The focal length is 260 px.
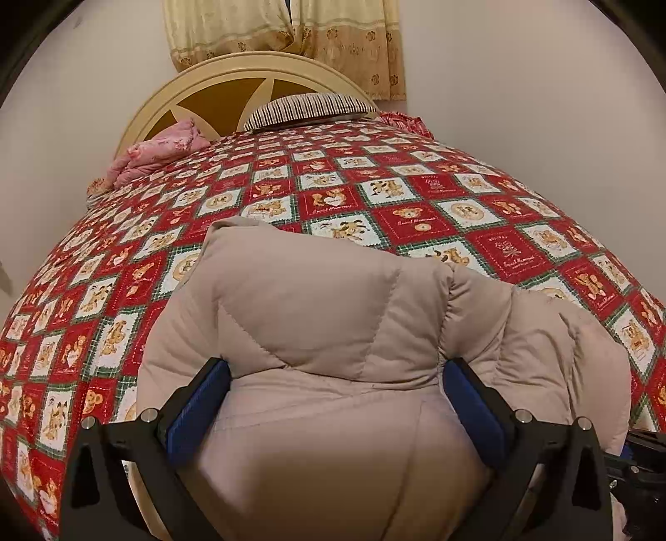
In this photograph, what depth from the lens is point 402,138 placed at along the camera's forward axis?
0.630 metres

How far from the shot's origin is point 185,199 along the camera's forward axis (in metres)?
0.443

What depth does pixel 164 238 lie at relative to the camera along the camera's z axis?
0.328 m

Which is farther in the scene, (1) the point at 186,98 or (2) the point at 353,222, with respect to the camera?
(1) the point at 186,98

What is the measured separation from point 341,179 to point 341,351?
0.348 m

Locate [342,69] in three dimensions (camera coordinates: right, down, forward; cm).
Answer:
(3.4, -120.5, 105.7)

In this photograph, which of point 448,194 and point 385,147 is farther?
point 385,147

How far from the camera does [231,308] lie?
0.121 meters

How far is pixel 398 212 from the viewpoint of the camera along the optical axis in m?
0.302

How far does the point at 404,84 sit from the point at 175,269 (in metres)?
1.601

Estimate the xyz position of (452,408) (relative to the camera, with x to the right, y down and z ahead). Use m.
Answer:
(0.050, 0.053, 0.094)

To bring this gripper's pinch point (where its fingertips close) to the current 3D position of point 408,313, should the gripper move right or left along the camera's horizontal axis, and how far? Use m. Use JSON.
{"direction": "right", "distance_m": 0.033}

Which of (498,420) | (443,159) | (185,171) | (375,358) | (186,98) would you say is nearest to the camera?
(498,420)

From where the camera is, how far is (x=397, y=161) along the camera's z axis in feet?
1.508

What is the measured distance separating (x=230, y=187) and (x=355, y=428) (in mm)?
480

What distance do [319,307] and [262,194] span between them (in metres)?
0.337

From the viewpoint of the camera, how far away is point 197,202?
1.356 feet

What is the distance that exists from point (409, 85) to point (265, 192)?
56.88 inches

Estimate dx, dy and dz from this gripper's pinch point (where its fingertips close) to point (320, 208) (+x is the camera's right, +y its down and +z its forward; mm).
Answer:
(-21, -136, 195)

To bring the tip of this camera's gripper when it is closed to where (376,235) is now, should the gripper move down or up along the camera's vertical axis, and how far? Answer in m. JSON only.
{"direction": "up", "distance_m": 0.088}

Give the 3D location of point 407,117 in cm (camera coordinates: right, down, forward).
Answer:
(39.4, -93.0, 116.9)

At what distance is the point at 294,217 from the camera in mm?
315

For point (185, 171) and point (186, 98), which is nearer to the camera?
point (185, 171)

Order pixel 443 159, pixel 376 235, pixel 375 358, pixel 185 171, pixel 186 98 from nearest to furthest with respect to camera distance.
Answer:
pixel 375 358 → pixel 376 235 → pixel 443 159 → pixel 185 171 → pixel 186 98

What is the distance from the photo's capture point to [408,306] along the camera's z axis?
0.113 meters

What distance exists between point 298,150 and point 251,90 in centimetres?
89.7

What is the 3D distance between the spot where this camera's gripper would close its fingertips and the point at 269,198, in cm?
30.9
